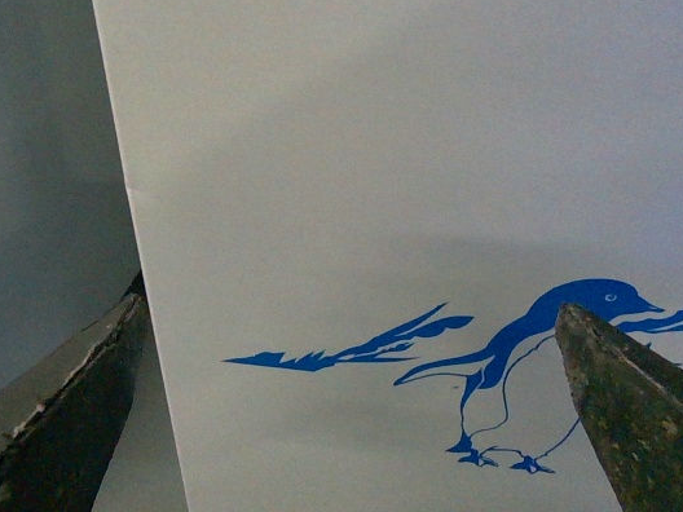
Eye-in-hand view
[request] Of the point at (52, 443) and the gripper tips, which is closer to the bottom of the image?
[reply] the point at (52, 443)
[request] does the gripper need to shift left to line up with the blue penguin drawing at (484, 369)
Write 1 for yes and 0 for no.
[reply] 0
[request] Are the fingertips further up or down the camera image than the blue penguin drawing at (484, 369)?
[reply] up
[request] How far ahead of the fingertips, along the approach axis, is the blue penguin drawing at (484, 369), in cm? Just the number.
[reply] 7.8
